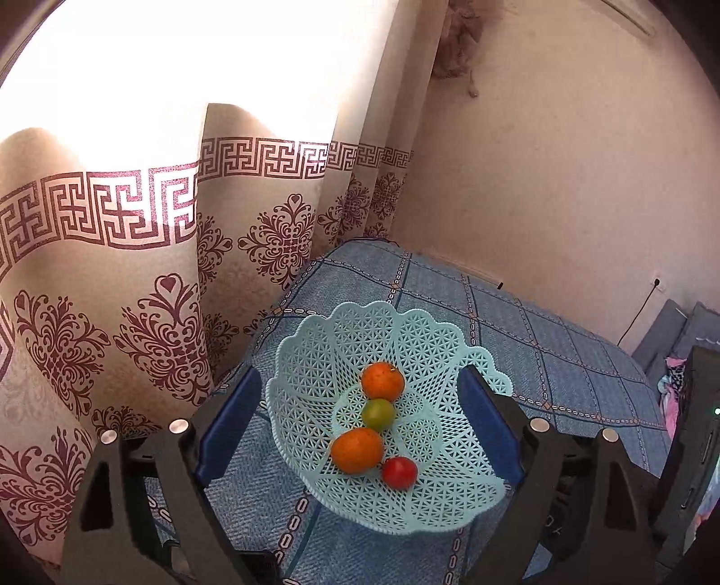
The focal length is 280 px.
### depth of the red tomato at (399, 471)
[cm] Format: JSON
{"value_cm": 17.6}

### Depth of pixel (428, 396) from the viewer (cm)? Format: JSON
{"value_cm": 26.6}

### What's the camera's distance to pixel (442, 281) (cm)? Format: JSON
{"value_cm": 48.1}

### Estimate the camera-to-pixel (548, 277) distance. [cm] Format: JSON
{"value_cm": 107.6}

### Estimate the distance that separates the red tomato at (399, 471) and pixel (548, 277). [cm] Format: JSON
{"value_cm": 127.0}

